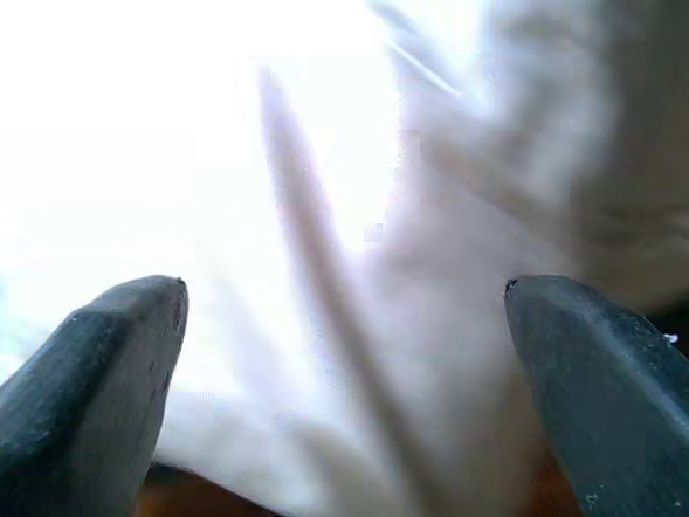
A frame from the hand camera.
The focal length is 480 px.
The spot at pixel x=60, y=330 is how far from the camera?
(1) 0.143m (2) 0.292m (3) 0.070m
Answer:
(3)
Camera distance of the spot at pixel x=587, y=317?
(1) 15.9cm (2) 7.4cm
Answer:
(2)
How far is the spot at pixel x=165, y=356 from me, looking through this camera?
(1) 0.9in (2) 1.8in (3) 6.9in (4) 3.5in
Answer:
(4)
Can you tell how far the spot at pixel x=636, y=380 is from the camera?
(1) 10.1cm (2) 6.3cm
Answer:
(2)
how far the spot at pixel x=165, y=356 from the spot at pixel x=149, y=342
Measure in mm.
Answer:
12mm.
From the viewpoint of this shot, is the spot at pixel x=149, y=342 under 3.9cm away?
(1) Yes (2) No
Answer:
(2)
